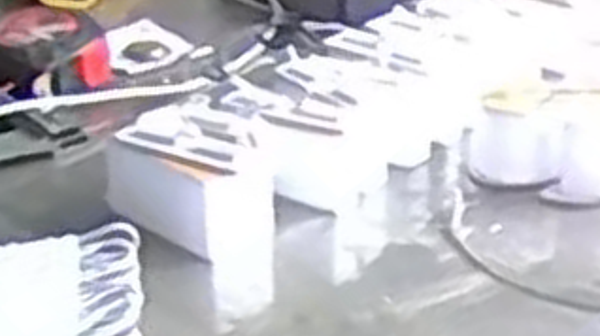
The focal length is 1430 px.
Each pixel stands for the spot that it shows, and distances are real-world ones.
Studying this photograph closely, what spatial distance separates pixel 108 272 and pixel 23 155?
17.2 centimetres

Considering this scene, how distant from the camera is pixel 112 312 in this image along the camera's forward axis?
2.051 feet

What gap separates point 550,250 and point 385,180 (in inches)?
3.83

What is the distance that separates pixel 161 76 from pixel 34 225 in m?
0.208

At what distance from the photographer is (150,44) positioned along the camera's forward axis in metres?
0.973

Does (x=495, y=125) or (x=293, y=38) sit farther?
(x=293, y=38)

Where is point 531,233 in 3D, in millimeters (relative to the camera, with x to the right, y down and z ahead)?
(122, 34, 752)

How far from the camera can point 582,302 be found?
25.76 inches

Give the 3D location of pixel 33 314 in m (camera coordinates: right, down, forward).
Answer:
(-0.115, 0.063, 0.622)

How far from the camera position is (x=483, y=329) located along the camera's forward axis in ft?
2.080

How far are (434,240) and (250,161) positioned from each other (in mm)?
104

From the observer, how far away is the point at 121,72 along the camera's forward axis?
92.1 centimetres

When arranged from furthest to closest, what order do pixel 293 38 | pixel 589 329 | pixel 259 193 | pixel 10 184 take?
pixel 293 38
pixel 10 184
pixel 259 193
pixel 589 329

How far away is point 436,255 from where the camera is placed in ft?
2.344

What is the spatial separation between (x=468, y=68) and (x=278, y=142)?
141 mm

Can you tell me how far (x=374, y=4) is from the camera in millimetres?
968

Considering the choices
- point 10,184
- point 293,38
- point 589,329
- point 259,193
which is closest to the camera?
point 589,329

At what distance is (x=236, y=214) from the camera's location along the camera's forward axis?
69.3 centimetres

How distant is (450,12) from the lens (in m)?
0.906

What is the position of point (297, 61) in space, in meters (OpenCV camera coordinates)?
(-0.002, -0.061, 0.815)

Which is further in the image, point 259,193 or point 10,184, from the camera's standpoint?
point 10,184

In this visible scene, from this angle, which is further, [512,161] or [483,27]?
[483,27]

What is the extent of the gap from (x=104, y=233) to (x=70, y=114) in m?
0.192
